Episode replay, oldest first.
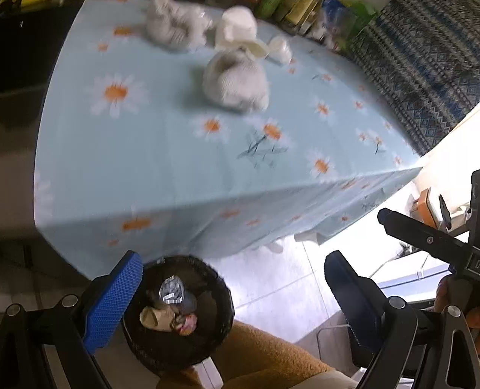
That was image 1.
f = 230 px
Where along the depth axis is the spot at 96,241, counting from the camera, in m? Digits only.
0.184
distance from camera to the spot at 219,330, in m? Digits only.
0.477
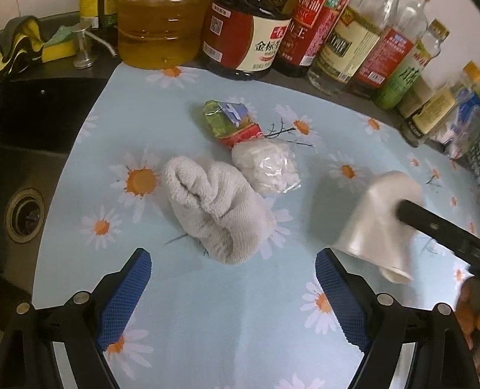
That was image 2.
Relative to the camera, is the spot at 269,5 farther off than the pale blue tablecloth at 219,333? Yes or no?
Yes
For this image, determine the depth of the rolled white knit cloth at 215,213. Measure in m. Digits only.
0.144
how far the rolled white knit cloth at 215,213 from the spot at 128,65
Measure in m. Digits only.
0.238
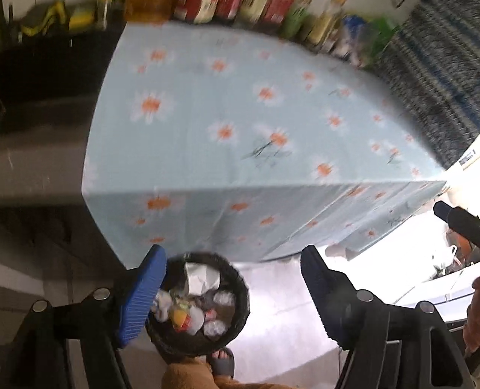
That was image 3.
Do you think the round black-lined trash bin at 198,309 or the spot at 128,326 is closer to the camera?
spot at 128,326
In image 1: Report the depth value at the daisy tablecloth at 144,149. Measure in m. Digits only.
0.178
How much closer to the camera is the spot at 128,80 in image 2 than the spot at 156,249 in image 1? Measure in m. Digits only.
0.086
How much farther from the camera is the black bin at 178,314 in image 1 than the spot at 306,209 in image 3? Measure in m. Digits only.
0.112
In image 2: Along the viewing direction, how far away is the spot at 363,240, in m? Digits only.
0.171
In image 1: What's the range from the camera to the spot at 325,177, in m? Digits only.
0.271
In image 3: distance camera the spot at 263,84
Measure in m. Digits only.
0.365
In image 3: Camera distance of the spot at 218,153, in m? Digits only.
0.264
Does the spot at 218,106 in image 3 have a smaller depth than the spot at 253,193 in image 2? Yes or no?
No
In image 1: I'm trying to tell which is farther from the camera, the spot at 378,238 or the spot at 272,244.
spot at 378,238
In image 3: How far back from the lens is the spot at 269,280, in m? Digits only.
1.113
